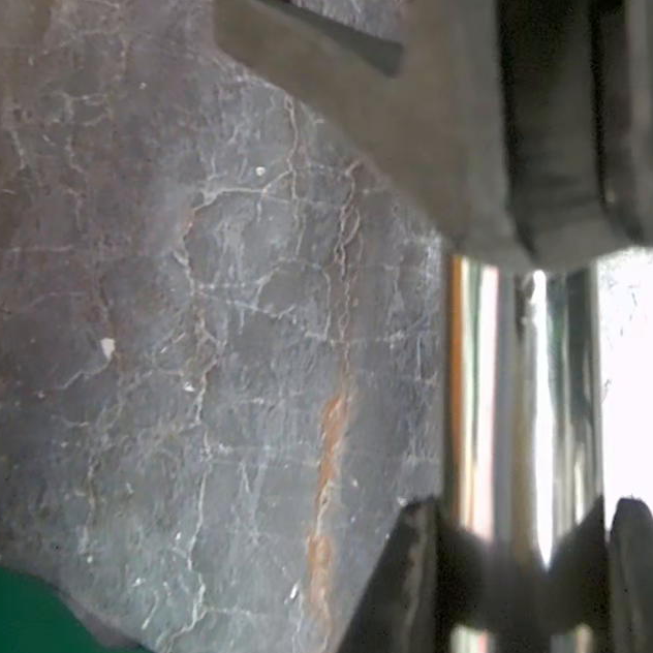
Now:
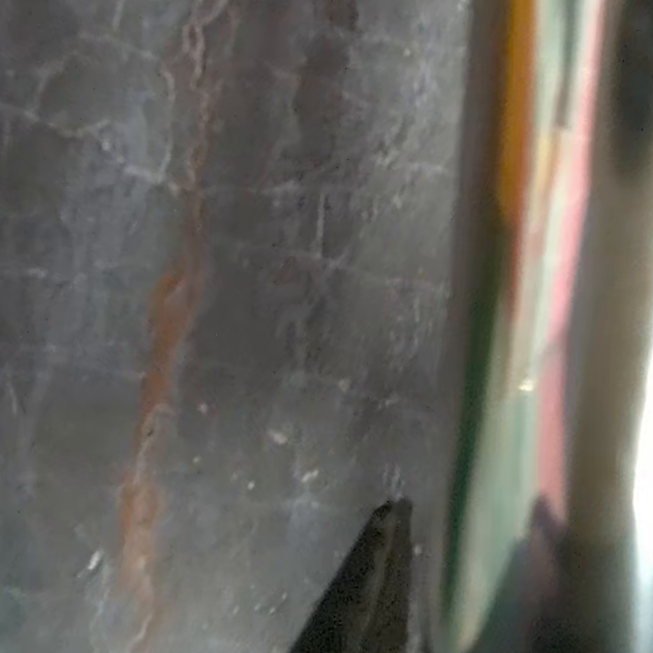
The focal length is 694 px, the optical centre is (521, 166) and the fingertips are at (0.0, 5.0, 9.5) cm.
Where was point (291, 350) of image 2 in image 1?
[406, 441]
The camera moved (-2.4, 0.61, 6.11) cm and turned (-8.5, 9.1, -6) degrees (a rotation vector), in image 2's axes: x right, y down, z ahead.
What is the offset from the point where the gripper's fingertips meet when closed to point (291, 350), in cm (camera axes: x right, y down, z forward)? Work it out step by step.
In image 1: (406, 441)
Lens distortion: small, but non-square pixels can throw off triangulation
Depth by eye ≈ 10.8 cm
Right of the camera ≈ -3.6 cm
Down from the camera ≈ 2.7 cm
From the fingertips = (right, down, depth) - fingertips = (-3.6, 2.7, 10.8) - (0.0, 5.0, 9.5) = (-3.6, -2.3, 1.3) cm
Between the fingers? no
